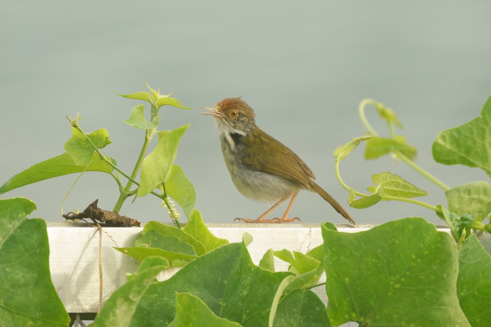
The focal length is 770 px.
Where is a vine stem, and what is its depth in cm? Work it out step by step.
Position in the image: (115, 167)
Opposite edges: (66, 117), (179, 224)
Apparent size = sqrt((179 - 66)**2 + (224 - 117)**2) = 156 px
True size ~ 8.9 cm
Depth = focal length * true size / apparent size = 770 * 8.9 / 156 = 43.9 cm
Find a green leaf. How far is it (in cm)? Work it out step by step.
Position in the image: (152, 252)
Opposite edges: (114, 248), (194, 257)
Apparent size = sqrt((194 - 114)**2 + (257 - 248)**2) = 81 px
True size ~ 4.1 cm
Depth = focal length * true size / apparent size = 770 * 4.1 / 81 = 39.0 cm
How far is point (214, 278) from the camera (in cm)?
35.2
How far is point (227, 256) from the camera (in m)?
0.35
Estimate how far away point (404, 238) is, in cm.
35.0
